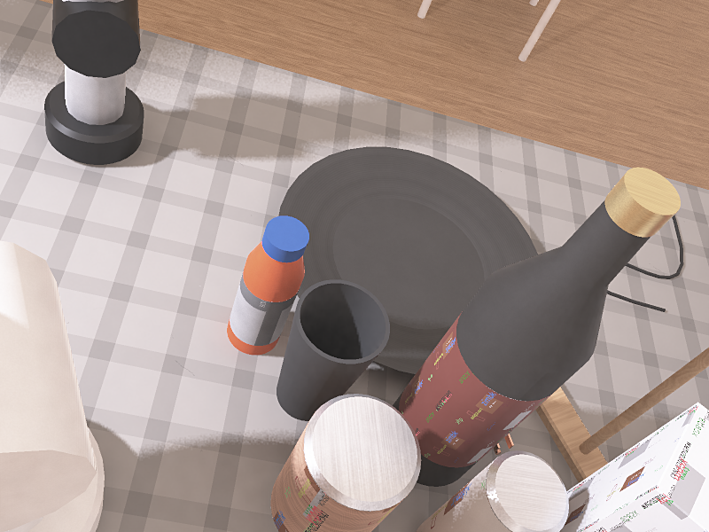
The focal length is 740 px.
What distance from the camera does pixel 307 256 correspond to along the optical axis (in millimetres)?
642

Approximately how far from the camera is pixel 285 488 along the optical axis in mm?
476

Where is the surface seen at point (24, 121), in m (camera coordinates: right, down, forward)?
(-0.292, -0.128, 0.656)

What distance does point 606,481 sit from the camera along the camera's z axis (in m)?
0.459

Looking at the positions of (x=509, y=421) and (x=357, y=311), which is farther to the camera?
(x=357, y=311)

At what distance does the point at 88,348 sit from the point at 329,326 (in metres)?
0.179

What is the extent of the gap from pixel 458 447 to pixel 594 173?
458mm

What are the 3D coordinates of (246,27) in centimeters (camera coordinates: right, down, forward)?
(-32.5, -71.8, 223.6)

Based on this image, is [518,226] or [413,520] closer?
[413,520]

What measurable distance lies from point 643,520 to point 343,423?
17.4 centimetres

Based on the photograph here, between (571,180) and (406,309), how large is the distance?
29.6cm

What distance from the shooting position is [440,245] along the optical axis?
70.6cm

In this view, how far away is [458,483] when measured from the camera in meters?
0.571

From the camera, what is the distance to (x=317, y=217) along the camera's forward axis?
2.211 ft

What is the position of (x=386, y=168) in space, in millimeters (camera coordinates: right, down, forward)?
(32, -97, 733)

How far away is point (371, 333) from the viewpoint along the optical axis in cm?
52.0

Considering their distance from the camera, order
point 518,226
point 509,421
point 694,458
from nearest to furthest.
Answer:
point 694,458 < point 509,421 < point 518,226

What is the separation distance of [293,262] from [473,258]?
257 mm

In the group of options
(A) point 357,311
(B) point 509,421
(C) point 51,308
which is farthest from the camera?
(A) point 357,311

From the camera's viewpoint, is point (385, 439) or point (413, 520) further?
point (413, 520)

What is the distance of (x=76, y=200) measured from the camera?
62.2 centimetres

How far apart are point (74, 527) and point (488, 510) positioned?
24.6cm

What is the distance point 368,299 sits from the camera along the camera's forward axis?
513mm
